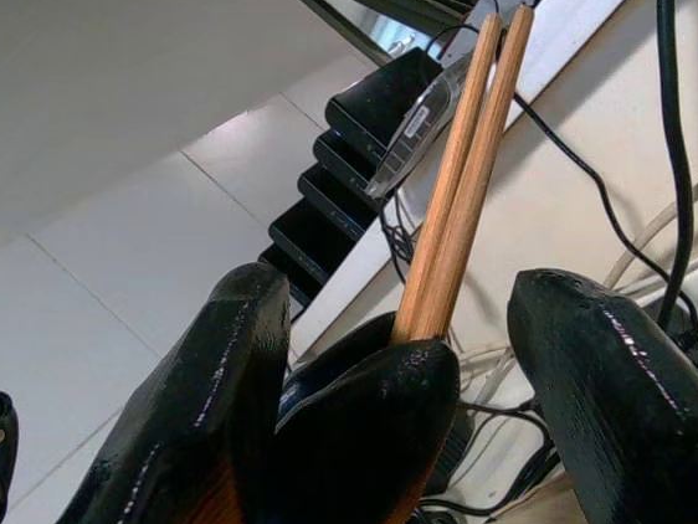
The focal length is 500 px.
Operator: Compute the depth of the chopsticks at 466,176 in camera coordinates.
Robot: 11.4 cm or so.
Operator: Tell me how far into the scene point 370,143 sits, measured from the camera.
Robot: 48.3 cm, roughly.
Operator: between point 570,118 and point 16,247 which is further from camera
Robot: Point 16,247 lies farther out.
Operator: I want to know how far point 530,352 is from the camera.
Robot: Its depth is about 9.0 cm.
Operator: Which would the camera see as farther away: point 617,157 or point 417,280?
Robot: It's point 617,157.
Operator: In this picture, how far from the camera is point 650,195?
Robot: 33.0 cm or so.
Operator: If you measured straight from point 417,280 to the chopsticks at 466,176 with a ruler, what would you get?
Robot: roughly 2.7 cm
